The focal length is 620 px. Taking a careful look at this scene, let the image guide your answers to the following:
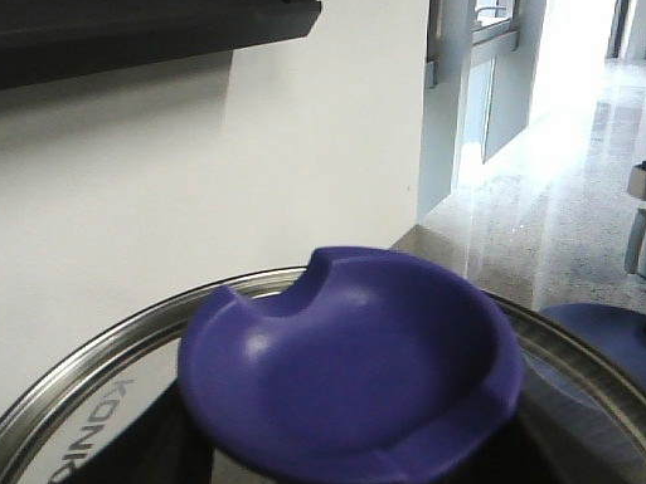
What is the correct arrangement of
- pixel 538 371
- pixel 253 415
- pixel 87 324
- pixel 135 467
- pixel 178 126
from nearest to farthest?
pixel 135 467
pixel 253 415
pixel 538 371
pixel 87 324
pixel 178 126

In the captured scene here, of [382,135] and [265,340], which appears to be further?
[382,135]

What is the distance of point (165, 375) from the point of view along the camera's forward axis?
16.8cm

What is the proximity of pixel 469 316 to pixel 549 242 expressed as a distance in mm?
731

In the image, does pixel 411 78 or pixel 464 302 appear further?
pixel 411 78

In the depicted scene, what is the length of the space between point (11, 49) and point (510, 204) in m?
0.778

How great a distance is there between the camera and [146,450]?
8.3 cm

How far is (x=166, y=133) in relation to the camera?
418mm

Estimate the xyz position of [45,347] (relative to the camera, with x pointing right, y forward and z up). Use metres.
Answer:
(-0.160, 0.369, -0.061)

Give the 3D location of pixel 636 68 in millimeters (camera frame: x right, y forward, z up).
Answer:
(984, 1924, 545)

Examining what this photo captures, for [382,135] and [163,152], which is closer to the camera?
[163,152]

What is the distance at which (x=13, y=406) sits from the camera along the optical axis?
0.527 feet

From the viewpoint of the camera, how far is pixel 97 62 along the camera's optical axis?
0.291m

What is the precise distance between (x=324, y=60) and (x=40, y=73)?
13.06 inches

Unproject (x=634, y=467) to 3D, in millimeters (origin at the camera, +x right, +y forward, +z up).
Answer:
(77, 151, -56)

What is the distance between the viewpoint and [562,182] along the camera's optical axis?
99.6 cm

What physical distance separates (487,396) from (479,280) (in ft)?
2.071

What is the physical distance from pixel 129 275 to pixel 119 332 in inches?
9.58

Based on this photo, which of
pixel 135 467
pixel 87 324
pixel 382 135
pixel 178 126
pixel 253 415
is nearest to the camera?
pixel 135 467

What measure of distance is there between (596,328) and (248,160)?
330 mm

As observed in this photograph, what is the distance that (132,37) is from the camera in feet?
0.984

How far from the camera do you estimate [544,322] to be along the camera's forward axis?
7.63 inches

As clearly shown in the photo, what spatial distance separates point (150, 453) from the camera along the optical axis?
0.082 m
